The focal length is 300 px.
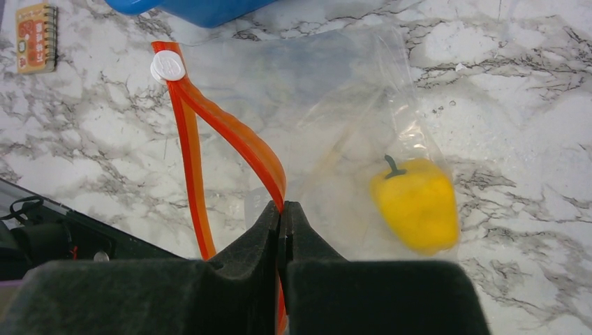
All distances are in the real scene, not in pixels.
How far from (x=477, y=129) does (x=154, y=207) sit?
0.414 metres

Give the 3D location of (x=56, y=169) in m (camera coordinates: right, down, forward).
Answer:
(-0.391, -0.001, 0.483)

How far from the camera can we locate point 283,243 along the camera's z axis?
0.094 metres

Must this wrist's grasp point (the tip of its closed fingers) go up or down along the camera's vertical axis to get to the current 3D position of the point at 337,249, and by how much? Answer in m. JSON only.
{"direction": "down", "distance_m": 0.074}

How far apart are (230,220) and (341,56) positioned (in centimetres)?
24.1

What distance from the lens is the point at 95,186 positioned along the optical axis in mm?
459

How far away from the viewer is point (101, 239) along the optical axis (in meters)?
0.450

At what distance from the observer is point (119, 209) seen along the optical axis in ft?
1.459

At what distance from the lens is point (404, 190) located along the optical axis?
290 millimetres

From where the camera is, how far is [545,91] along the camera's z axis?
0.941ft

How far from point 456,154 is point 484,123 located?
0.041 meters

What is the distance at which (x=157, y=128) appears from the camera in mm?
422

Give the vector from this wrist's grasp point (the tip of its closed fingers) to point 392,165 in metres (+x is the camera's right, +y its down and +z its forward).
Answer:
(0.110, -0.023, 0.180)

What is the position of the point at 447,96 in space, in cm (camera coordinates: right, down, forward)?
(15.5, -7.6, 31.2)

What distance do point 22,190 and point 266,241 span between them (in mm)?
620

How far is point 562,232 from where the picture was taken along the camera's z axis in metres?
0.284

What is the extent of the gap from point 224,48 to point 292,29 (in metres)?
0.094

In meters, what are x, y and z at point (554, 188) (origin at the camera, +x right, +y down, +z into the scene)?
(0.245, 0.018, 0.285)

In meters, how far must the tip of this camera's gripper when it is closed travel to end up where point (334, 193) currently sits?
0.206

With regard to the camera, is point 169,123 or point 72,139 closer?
point 169,123

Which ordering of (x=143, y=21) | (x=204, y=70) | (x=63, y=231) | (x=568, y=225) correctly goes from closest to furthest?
(x=568, y=225), (x=204, y=70), (x=143, y=21), (x=63, y=231)

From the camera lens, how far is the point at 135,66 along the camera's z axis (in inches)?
17.04

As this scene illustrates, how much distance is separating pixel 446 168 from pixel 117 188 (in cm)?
44.3

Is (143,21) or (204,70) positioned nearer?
(204,70)

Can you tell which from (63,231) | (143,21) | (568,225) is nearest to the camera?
(568,225)

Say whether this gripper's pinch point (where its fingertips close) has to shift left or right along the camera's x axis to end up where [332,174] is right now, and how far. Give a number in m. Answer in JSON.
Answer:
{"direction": "right", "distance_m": 0.046}

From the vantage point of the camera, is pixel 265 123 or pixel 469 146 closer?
pixel 469 146
